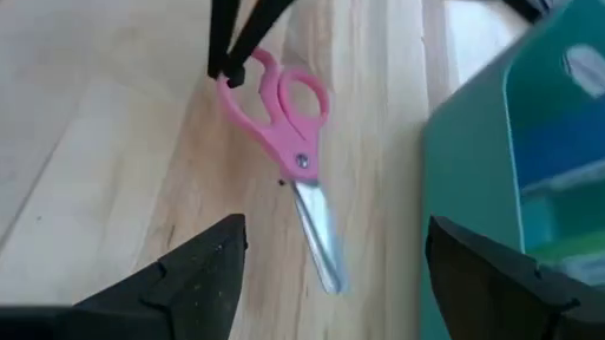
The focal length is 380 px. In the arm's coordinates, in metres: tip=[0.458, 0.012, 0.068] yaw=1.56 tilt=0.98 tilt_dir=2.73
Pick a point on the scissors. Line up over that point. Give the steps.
Scissors: at (287, 136)
Going straight down, the gripper lands at: (232, 282)
Gap right in the image ≈ 0.005 m
Gap up in the image ≈ 0.058 m
Image right, in the arm's axes = (cos(yaw), sin(yaw)) = (cos(1.56), sin(1.56)) = (0.011, 1.000)
Image up, in the arm's axes = (-sin(yaw), cos(yaw)) = (-1.000, 0.011)
Move = gap right × image right + gap up × image up = 0.005 × (0.011, 1.000) + 0.058 × (-1.000, 0.011) = (-0.058, 0.006) m
New position = tip + move = (0.458, 0.012) + (-0.058, 0.006) = (0.400, 0.018) m
Distance to move = √((-0.058)² + 0.006²) = 0.058 m
Lined up already (within 0.02 m)? 0.058 ≥ 0.02, so no
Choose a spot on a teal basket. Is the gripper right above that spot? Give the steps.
Teal basket: at (523, 91)
Going straight down, the gripper lands at: (232, 282)
Gap right in the image ≈ 0.193 m
Gap up in the image ≈ 0.151 m
Image right, in the arm's axes = (cos(yaw), sin(yaw)) = (cos(1.56), sin(1.56)) = (0.011, 1.000)
Image up, in the arm's axes = (-sin(yaw), cos(yaw)) = (-1.000, 0.011)
Move = gap right × image right + gap up × image up = 0.193 × (0.011, 1.000) + 0.151 × (-1.000, 0.011) = (-0.149, 0.195) m
New position = tip + move = (0.458, 0.012) + (-0.149, 0.195) = (0.309, 0.207) m
Distance to move = √((-0.149)² + 0.195²) = 0.245 m
Lined up (within 0.02 m)? 0.245 ≥ 0.02, so no
